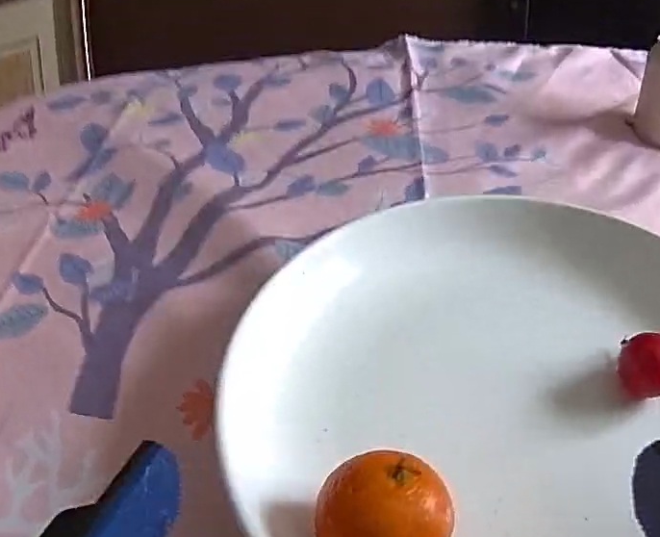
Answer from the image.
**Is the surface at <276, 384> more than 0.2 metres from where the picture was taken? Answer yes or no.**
yes

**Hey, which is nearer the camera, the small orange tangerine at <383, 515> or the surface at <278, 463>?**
the small orange tangerine at <383, 515>

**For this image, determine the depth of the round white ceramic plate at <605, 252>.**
29.4 centimetres

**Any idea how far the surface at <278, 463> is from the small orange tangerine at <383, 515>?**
5.8 centimetres

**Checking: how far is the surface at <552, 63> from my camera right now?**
57.4 centimetres

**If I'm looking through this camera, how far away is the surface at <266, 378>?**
23.6 centimetres

